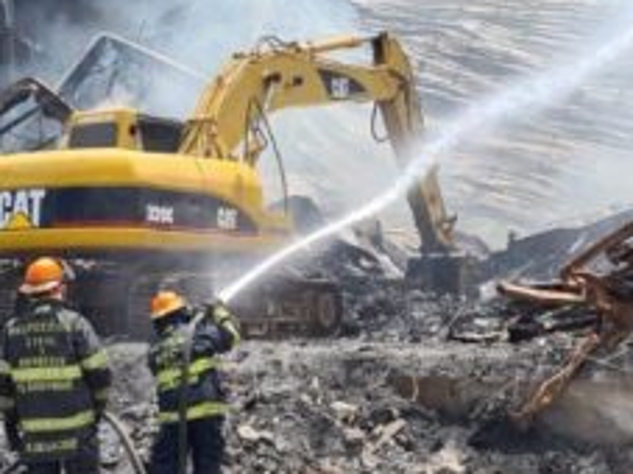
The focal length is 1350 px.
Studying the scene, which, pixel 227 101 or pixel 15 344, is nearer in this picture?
pixel 15 344

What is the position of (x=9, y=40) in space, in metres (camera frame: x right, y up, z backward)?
(-5.53, 3.56, -24.06)

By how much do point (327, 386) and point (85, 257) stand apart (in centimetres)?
258

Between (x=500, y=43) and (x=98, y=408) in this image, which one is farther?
(x=500, y=43)

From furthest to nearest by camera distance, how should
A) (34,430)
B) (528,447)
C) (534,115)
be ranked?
1. (534,115)
2. (528,447)
3. (34,430)

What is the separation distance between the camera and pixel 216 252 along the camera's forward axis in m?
11.4

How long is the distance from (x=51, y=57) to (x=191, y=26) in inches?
114

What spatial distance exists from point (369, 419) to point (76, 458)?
115 inches

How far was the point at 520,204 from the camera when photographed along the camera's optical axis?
2332 cm

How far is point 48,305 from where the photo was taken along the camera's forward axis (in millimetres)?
6737

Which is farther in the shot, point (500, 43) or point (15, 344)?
point (500, 43)

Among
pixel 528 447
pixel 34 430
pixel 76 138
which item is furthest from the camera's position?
pixel 76 138

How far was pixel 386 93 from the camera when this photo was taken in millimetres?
13238

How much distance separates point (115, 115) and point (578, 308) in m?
4.21

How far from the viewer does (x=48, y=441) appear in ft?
21.5

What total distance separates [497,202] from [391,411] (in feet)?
47.9

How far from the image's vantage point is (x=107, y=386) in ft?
22.2

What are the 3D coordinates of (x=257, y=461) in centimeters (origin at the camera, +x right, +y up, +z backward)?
(-37, -144, -862)

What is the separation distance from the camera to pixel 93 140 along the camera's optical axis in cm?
1153

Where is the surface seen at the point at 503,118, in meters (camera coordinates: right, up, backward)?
(3.32, 2.12, -24.99)

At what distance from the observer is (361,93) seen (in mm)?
13097

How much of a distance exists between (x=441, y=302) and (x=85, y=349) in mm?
7494

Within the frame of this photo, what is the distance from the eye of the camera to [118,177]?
10.5 m
